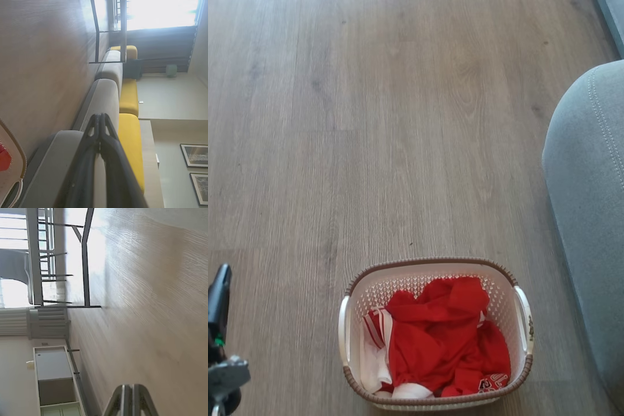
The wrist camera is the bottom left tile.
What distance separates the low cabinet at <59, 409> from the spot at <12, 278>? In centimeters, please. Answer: 220.8
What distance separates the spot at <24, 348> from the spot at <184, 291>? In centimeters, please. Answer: 362.4
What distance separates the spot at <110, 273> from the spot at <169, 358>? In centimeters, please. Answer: 86.9
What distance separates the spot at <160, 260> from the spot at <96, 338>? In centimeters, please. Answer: 132.3
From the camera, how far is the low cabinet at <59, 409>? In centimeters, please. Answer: 224.5
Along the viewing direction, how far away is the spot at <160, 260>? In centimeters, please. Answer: 107.1
